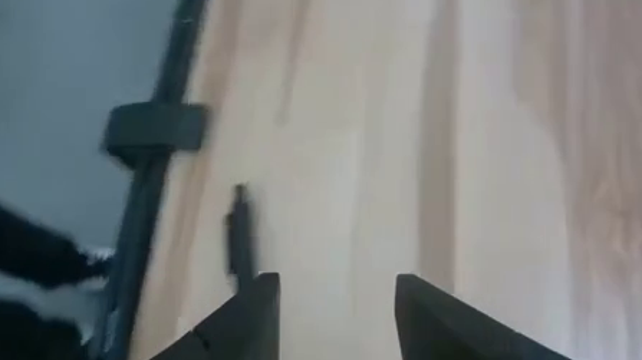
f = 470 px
Q: Estimate the distance from the camera to the spot at (107, 228). Use m.
A: 1.180
Q: Check whether the distance from the camera to the spot at (443, 40) is below 0.11 m. Return a boolean.
A: False
Q: Work out how far the spot at (473, 45) is from the camera's viewpoint. Use m.
A: 0.236
Q: Would the spot at (52, 20) be farther from the viewpoint than the spot at (237, 231)? Return a boolean.
A: True
Q: What is the direct line distance between the spot at (52, 20) and the spot at (473, 45), in m?
A: 1.677
